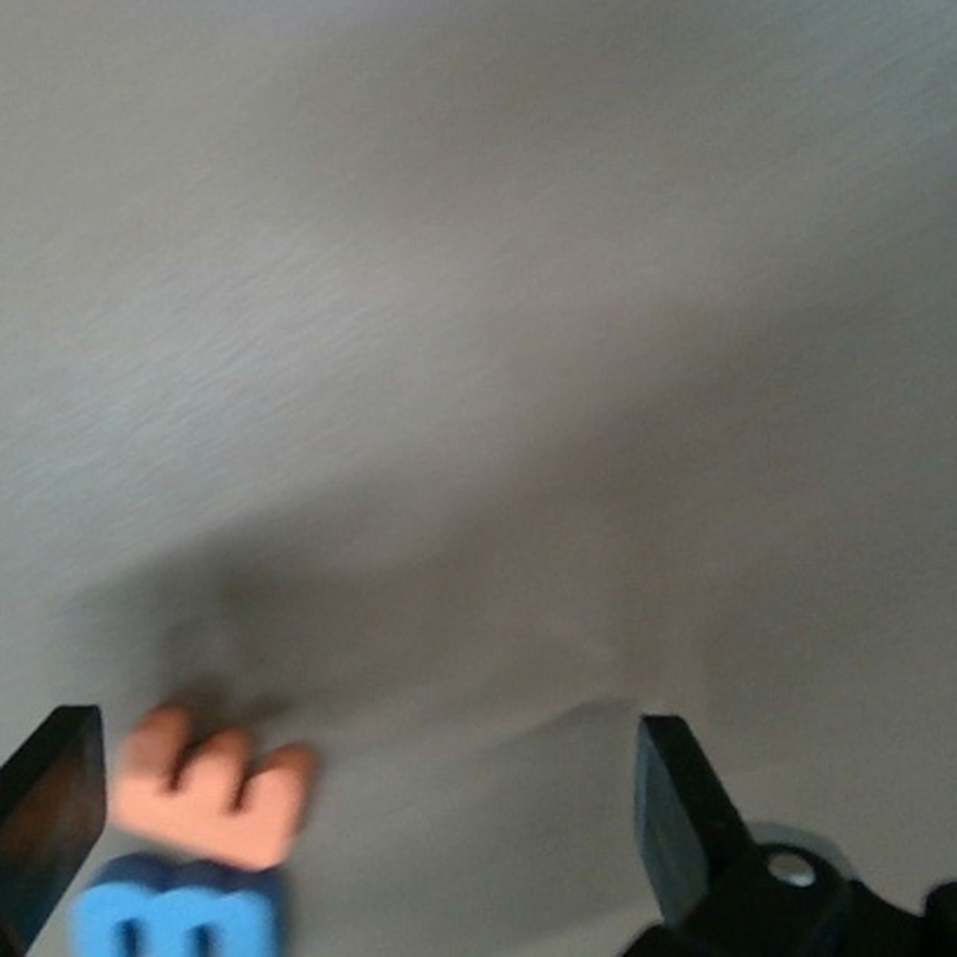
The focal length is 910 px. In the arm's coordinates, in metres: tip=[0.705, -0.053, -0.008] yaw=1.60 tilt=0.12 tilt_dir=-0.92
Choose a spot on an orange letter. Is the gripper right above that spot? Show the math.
Orange letter: at (214, 785)
Spot straight below the gripper: (371, 757)
Offset right in the picture ~ -0.026 m
Offset up in the picture ~ 0.000 m
Picture right, in the arm's axes = (cos(yaw), sin(yaw)) = (cos(1.60), sin(1.60)) = (-0.029, 1.000)
Picture up, in the arm's axes = (-sin(yaw), cos(yaw)) = (-1.000, -0.029)
Move = offset right * picture right + offset up * picture up = -0.026 * (-0.029, 1.000) + 0.000 * (-1.000, -0.029) = (0.001, -0.026) m
Target = tip + move = (0.705, -0.053) + (0.001, -0.026) = (0.706, -0.079) m
Length of the move = sqrt(0.001**2 + (-0.026)**2) = 0.026 m
Lined up (within 0.02 m)? 0.026 >= 0.02, so no
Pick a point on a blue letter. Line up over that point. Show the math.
Blue letter: at (178, 918)
Spot straight below the gripper: (371, 757)
Offset right in the picture ~ -0.036 m
Offset up in the picture ~ -0.029 m
Picture right, in the arm's axes = (cos(yaw), sin(yaw)) = (cos(1.60), sin(1.60)) = (-0.029, 1.000)
Picture up, in the arm's axes = (-sin(yaw), cos(yaw)) = (-1.000, -0.029)
Move = offset right * picture right + offset up * picture up = -0.036 * (-0.029, 1.000) + (-0.029) * (-1.000, -0.029) = (0.030, -0.035) m
Target = tip + move = (0.705, -0.053) + (0.030, -0.035) = (0.735, -0.088) m
Length of the move = sqrt(0.030**2 + (-0.035)**2) = 0.046 m
Already lined up (within 0.02 m)? 0.046 >= 0.02, so no
